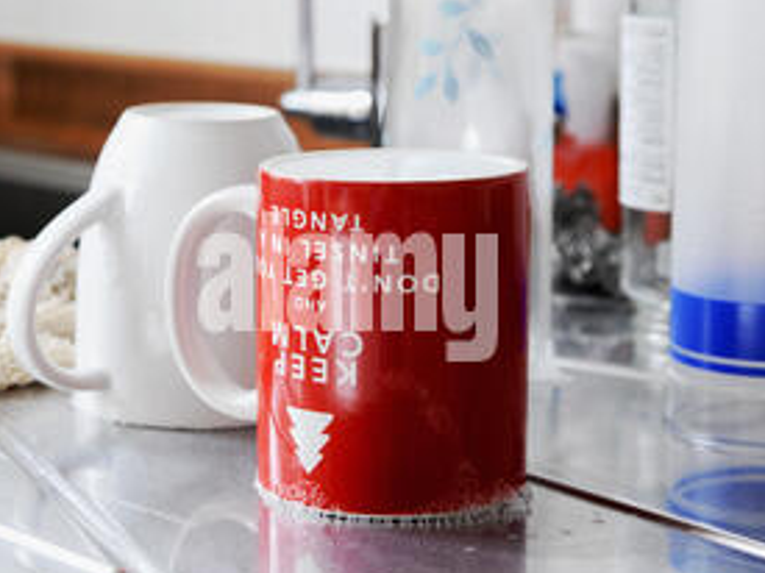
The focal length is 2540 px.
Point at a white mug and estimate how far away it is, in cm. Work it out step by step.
Location: (137, 260)
Opposite edges: (90, 410), (196, 104)
Size in pixels = sqrt((196 - 90)**2 + (410 - 104)**2) = 324 px
Actual size ~ 9.7 cm
Depth = focal length * actual size / size in pixels = 2540 * 9.7 / 324 = 76.0 cm
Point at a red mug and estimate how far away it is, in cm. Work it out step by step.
Location: (376, 329)
Opposite edges: (335, 151), (418, 518)
Size in pixels = sqrt((418 - 335)**2 + (518 - 151)**2) = 376 px
Actual size ~ 10.0 cm
Depth = focal length * actual size / size in pixels = 2540 * 10.0 / 376 = 67.6 cm
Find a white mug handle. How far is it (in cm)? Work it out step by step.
Location: (187, 304)
Opposite edges: (204, 198), (215, 410)
Size in pixels = sqrt((215 - 204)**2 + (410 - 198)**2) = 212 px
Actual size ~ 6.1 cm
Depth = focal length * actual size / size in pixels = 2540 * 6.1 / 212 = 73.1 cm
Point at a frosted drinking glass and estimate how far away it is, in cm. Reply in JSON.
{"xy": [477, 76], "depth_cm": 81.3}
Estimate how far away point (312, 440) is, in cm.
67.8
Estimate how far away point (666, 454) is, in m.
0.755
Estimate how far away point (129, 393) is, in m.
0.770
